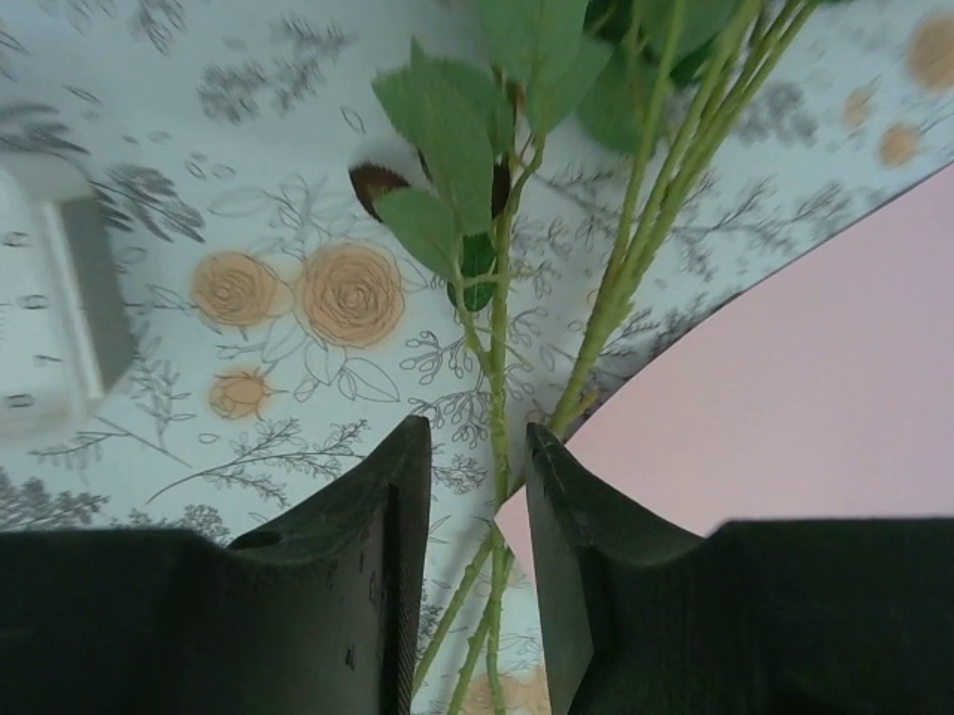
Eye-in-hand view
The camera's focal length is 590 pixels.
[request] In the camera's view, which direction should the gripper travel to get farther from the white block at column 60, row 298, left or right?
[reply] right
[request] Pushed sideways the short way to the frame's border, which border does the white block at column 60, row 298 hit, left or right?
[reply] left
